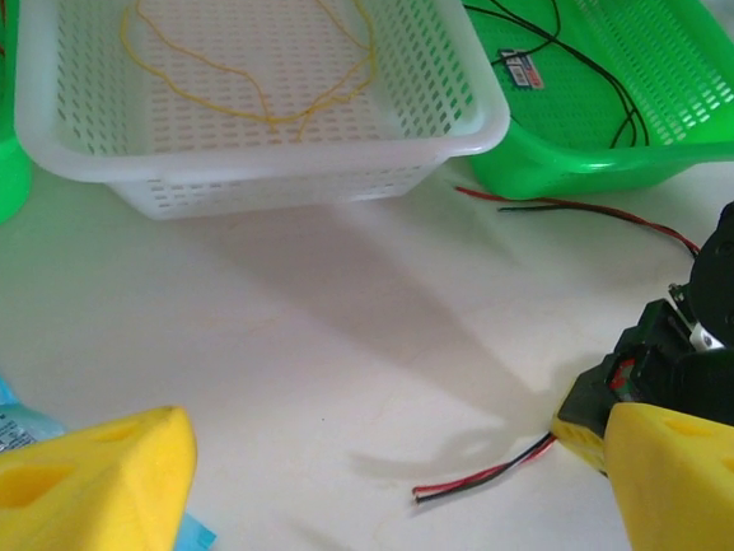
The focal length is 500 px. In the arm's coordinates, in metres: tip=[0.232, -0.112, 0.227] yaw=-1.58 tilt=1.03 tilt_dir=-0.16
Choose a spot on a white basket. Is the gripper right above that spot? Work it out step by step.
White basket: at (98, 118)
Spot straight below the gripper: (306, 514)
Offset right in the picture ≈ -0.148 m
Offset up in the picture ≈ 0.207 m
Picture right, in the arm's axes = (cos(yaw), sin(yaw)) = (cos(-1.58), sin(-1.58)) = (-0.009, -1.000)
Picture up, in the arm's axes = (-sin(yaw), cos(yaw)) = (1.000, -0.009)
Move = offset right × picture right + offset up × picture up = -0.148 × (-0.009, -1.000) + 0.207 × (1.000, -0.009) = (0.208, 0.146) m
Target = tip + move = (0.232, -0.112) + (0.208, 0.146) = (0.440, 0.034) m
Length of the move = √(0.208² + 0.146²) = 0.254 m
Lined up (within 0.02 m)? 0.254 ≥ 0.02, so no
